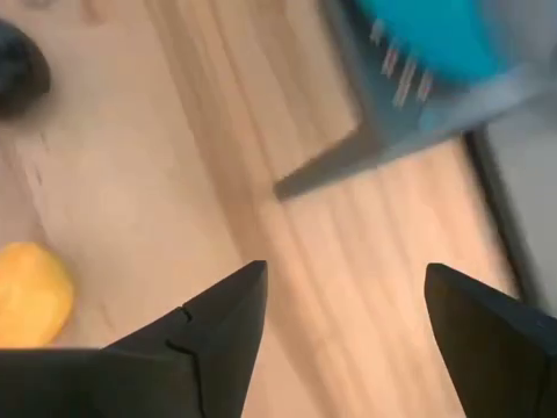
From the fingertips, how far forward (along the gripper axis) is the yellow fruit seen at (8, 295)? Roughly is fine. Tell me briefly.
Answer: Estimated 7 centimeters.
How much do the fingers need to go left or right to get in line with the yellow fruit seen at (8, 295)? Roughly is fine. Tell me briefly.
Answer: Probably 17 centimeters left.
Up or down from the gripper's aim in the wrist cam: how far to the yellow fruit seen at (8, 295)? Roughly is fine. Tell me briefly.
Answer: I'd say 5 centimeters down.
